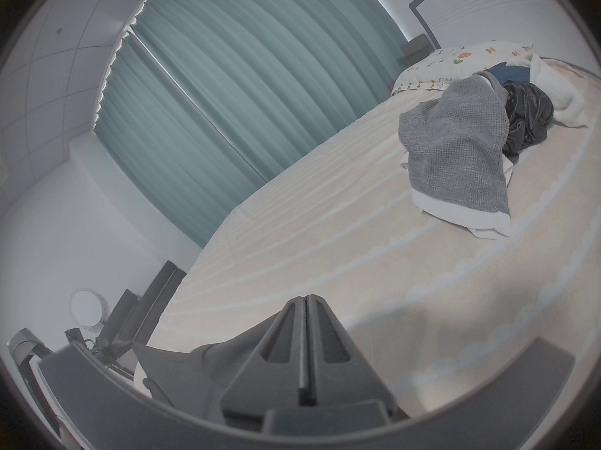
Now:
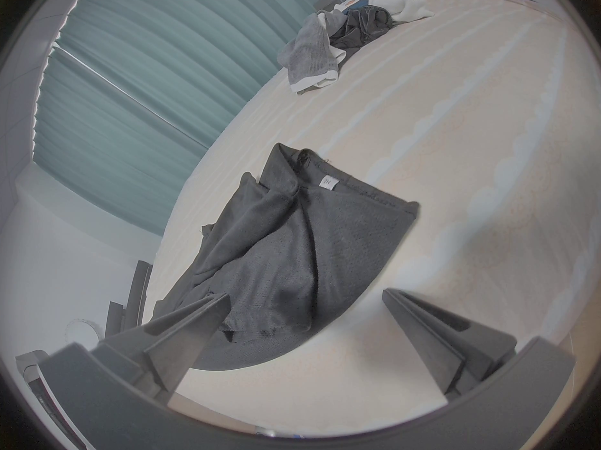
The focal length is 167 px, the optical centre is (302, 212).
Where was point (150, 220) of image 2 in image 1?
[192, 227]
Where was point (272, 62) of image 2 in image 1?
[352, 106]
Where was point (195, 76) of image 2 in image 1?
[268, 104]
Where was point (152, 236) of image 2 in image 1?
[190, 243]
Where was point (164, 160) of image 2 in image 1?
[219, 179]
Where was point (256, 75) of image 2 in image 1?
[331, 116]
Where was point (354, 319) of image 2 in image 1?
out of view
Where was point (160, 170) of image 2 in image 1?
[214, 187]
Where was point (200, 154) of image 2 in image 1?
[257, 184]
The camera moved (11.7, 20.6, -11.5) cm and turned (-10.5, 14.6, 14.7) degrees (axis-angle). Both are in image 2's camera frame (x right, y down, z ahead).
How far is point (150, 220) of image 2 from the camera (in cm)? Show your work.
Same point in image 1: (192, 227)
Lens distortion: too large to triangulate
Estimated depth ≈ 179.7 cm
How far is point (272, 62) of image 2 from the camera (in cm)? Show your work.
Same point in image 1: (352, 106)
Lens distortion: too large to triangulate
Estimated depth ≈ 109.1 cm
